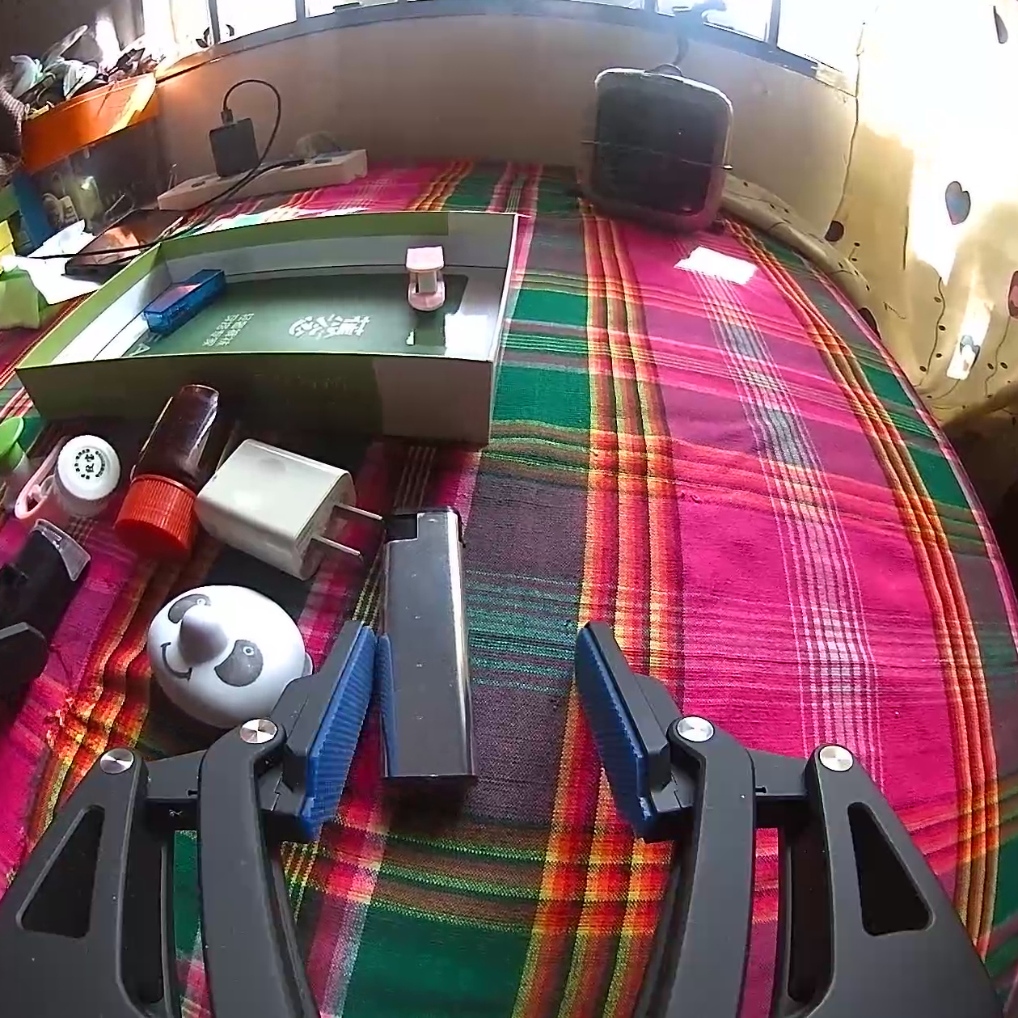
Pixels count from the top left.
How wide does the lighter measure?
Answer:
About 0.8 inches.
